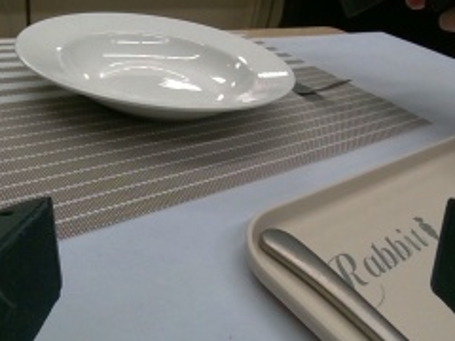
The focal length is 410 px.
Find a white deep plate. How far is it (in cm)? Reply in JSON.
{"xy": [165, 69], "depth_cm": 37.0}
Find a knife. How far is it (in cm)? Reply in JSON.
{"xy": [279, 243], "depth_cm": 20.1}
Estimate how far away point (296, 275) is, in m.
0.191
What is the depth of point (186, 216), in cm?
22.1
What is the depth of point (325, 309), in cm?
17.7
